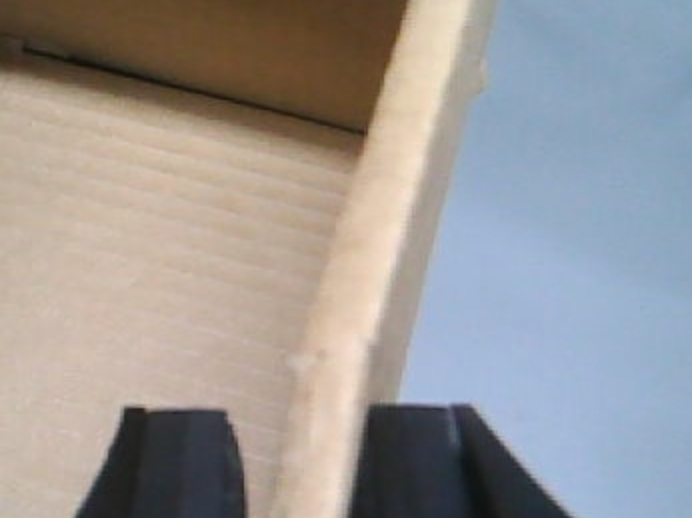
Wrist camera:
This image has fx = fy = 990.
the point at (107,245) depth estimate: 0.296 metres
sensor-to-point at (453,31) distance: 0.124 metres
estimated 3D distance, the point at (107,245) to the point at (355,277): 0.196 metres
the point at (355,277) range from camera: 0.114 metres
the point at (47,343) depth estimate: 0.291 metres
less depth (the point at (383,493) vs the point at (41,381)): the point at (383,493)
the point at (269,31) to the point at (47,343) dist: 0.113 metres
